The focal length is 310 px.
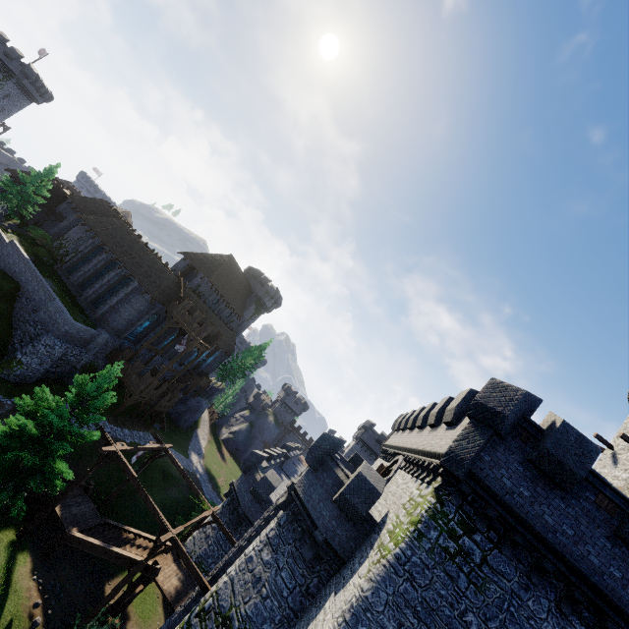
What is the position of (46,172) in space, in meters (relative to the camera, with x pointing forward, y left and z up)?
(36.66, 31.22, 16.55)

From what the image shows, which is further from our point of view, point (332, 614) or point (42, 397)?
point (42, 397)

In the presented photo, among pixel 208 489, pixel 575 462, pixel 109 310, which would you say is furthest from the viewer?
pixel 208 489

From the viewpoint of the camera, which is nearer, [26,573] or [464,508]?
[464,508]

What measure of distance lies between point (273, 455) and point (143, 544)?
13.5m

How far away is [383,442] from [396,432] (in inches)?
86.6

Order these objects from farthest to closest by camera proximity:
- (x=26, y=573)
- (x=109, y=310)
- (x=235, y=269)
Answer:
(x=235, y=269), (x=109, y=310), (x=26, y=573)

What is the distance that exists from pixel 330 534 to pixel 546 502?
867 centimetres

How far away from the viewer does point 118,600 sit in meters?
17.4

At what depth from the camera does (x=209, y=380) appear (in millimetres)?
52344

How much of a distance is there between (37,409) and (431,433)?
21382mm

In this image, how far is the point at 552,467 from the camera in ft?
33.8

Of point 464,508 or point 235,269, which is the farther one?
point 235,269

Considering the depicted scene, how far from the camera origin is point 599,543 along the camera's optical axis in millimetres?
9773

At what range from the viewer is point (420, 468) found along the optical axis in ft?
49.8

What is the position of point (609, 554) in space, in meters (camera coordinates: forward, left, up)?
(9.66, -9.07, -7.38)

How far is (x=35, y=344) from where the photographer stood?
2720 cm

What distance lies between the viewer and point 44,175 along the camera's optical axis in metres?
36.8

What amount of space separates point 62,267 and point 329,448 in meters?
37.8

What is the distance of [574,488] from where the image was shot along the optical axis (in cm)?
1034

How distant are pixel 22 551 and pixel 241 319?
44.0m

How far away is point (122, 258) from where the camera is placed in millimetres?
35906

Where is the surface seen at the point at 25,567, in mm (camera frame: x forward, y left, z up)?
(17031, 15674, -13705)
